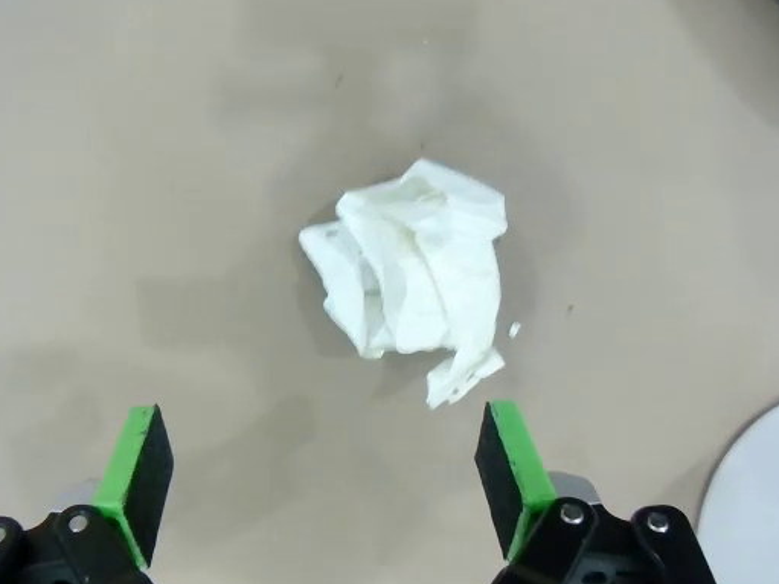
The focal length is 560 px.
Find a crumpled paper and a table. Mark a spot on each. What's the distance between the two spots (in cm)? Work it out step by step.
Crumpled paper: pixel (412, 281), depth ≈ 18.5 cm
Table: pixel (67, 90), depth ≈ 17.6 cm
Offset in the image plane ≈ 14.6 cm
Depth offset = 18.5 - 17.6 = 0.9 cm
Straight-line distance = √(offset in the image plane² + depth offset²) = √(14.6² + 0.9²) = 14.6 cm
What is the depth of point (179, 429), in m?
0.23
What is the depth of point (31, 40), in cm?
16.8
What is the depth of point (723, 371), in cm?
22.9
